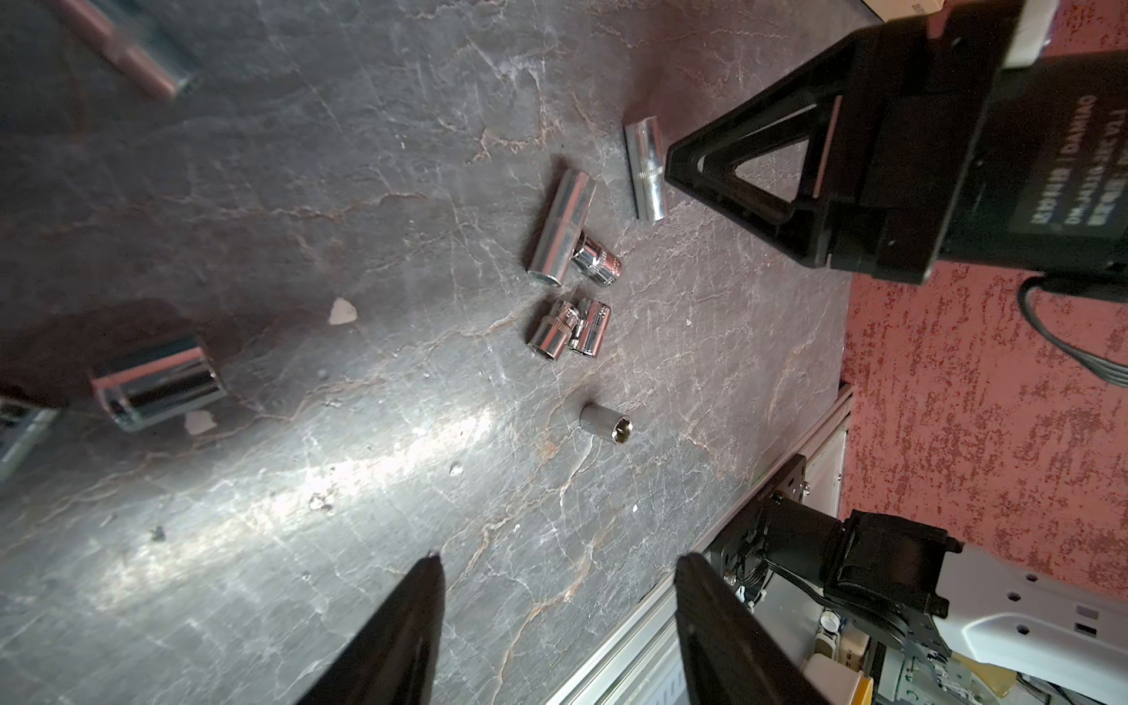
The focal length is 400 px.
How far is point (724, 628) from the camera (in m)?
0.07
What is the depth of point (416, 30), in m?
0.14
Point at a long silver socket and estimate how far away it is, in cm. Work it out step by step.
Location: (566, 218)
Edges: (543, 281), (583, 172)
Size in the image = sqrt((583 - 543)**2 + (281 - 172)**2) = 116 px
True size ~ 5.0 cm
Depth = focal length * true size / size in the image = 400 * 5.0 / 116 = 17.2 cm
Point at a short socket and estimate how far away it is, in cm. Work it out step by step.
Location: (554, 333)
Edges: (542, 355), (571, 304)
Size in the image = sqrt((571 - 542)**2 + (355 - 304)**2) = 59 px
True size ~ 2.7 cm
Depth = focal length * true size / size in the image = 400 * 2.7 / 59 = 18.3 cm
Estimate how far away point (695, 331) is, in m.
0.29
